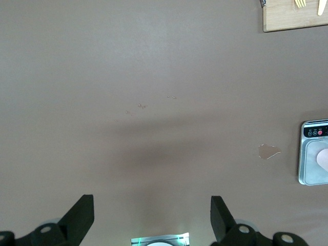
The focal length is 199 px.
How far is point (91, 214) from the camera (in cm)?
14.7
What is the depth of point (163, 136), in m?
0.57
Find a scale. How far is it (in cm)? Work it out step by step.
Location: (311, 171)
Endpoints: (313, 120), (313, 185)
Size in pixels = 185 - 120 = 65 px
Actual size ≈ 19.8 cm
Distance = focal length * actual size / size in pixels = 199 * 19.8 / 65 = 60.6 cm
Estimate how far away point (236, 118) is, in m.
0.57
